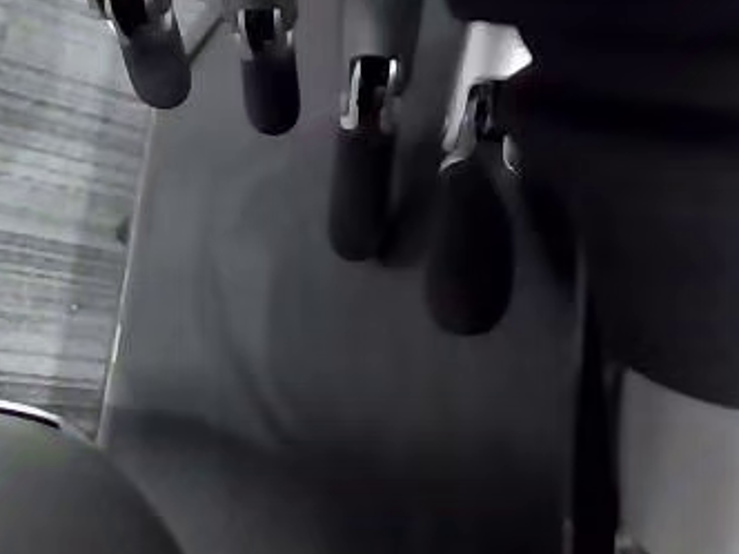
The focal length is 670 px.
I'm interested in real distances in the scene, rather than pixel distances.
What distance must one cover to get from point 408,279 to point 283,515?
7.4cm

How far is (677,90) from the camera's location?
5.3cm

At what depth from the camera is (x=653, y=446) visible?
73 mm

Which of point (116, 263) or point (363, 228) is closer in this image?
point (363, 228)

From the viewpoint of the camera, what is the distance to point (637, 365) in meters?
0.07

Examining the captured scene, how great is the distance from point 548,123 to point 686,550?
52 mm

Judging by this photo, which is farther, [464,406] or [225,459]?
[225,459]

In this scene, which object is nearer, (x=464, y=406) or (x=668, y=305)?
(x=668, y=305)

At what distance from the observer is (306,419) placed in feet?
0.62

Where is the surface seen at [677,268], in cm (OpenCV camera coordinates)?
(2.8, -0.1, 5.9)

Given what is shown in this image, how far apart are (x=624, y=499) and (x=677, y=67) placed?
5.4 centimetres

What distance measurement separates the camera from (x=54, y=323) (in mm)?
571

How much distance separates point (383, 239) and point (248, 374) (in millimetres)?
83

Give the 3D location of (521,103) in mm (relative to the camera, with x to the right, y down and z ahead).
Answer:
(15, -17, 63)

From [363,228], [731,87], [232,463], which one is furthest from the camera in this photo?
[232,463]

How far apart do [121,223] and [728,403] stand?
0.59m

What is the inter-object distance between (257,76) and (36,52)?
1.648ft

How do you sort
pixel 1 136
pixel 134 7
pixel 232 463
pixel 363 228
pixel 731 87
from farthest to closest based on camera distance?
pixel 1 136 > pixel 232 463 > pixel 363 228 > pixel 134 7 > pixel 731 87

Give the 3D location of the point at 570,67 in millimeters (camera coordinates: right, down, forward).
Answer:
(18, -19, 58)

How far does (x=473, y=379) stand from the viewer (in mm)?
145

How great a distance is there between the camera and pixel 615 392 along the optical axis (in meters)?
0.08

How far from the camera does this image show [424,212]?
6.15 inches

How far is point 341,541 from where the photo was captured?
165 mm
